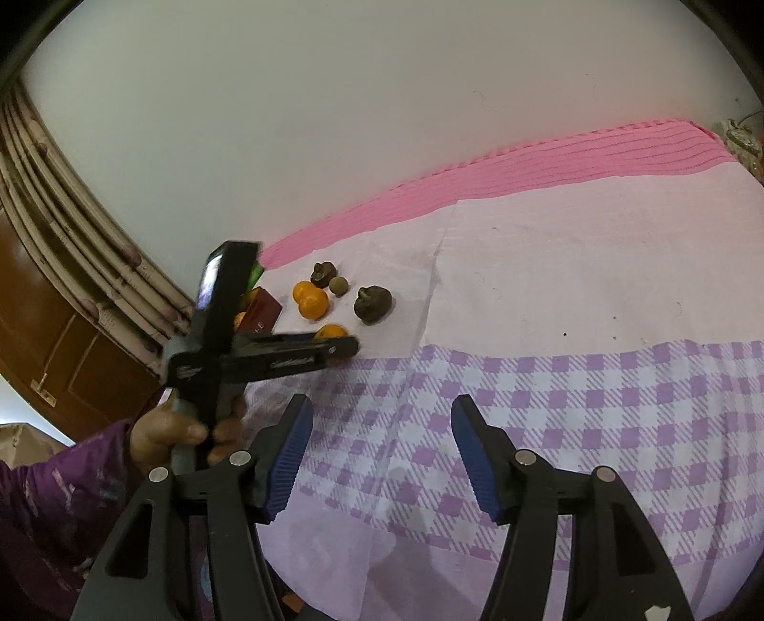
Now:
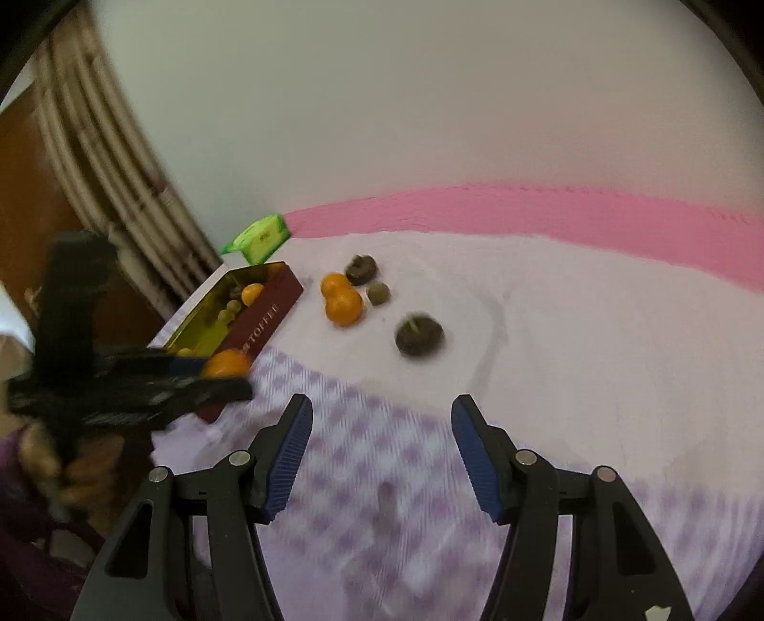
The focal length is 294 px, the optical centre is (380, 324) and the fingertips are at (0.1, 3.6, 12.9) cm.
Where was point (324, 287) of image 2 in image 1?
[295, 295]
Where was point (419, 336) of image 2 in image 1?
[370, 300]
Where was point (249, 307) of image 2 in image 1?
[236, 332]
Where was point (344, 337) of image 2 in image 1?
[317, 327]
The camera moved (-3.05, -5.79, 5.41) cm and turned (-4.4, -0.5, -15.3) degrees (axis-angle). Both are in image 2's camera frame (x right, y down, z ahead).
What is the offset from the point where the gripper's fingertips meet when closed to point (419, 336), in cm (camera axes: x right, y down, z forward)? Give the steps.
Same point in image 1: (370, 300)
Lens distortion: small
Without the rotation = (370, 300) rotated by (4.4, 0.5, 15.3) degrees = (382, 276)
Disparity in y = 276 − 336 = -60 px
Pixels from centre = 276 − 324 = -48 px
Depth = (focal length × move down − pixels from centre × move ahead) / disparity = (294 × (-5.79) − (-48) × 5.41) / (-60) = (-1702.26 − (-259.68)) / (-60) = -1442.58 / (-60) = 24.0 cm
Right of the camera = (x − centre x) × depth / focal length = (419 − 380) × 24.0 / 294 = 3.2 cm
Down from the camera = (y − centre y) × depth / focal length = (336 − 324) × 24.0 / 294 = 1.0 cm
Offset = (right, down, depth) − fingertips = (3.2, 1.0, 24.0) − (0.1, 3.6, 12.9) = (3.1, -2.6, 11.1) cm
Between the fingers? no
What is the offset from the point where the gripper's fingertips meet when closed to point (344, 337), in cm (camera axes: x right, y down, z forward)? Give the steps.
Same point in image 1: (317, 327)
Lens distortion: small
Without the rotation = (317, 327) rotated by (4.4, 0.5, 15.3) degrees = (324, 288)
Disparity in y = 288 − 337 = -49 px
Pixels from centre = 288 − 324 = -36 px
Depth = (focal length × move down − pixels from centre × move ahead) / disparity = (294 × (-5.79) − (-36) × 5.41) / (-49) = (-1702.26 − (-194.76)) / (-49) = -1507.5 / (-49) = 30.8 cm
Right of the camera = (x − centre x) × depth / focal length = (344 − 380) × 30.8 / 294 = -3.8 cm
Down from the camera = (y − centre y) × depth / focal length = (337 − 324) × 30.8 / 294 = 1.4 cm
Offset = (right, down, depth) − fingertips = (-3.8, 1.4, 30.8) − (0.1, 3.6, 12.9) = (-3.9, -2.2, 17.9) cm
Between the fingers? no
